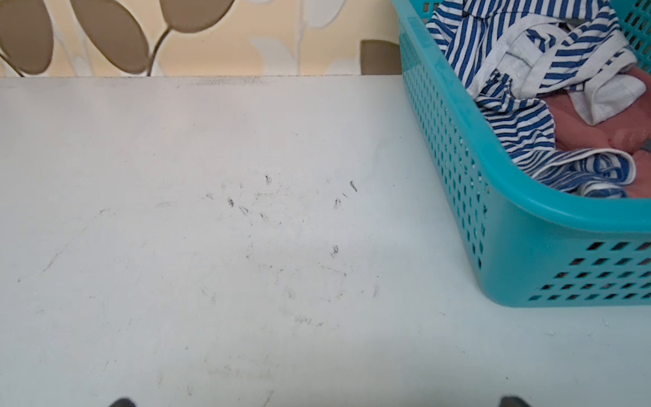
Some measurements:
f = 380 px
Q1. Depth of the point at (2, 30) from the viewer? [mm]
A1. 441

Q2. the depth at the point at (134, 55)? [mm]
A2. 465

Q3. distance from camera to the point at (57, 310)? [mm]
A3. 217

